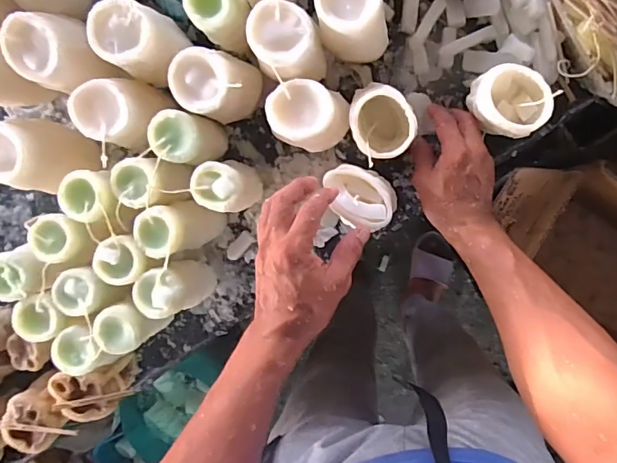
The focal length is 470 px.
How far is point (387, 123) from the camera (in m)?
0.464
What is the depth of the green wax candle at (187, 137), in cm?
50.1
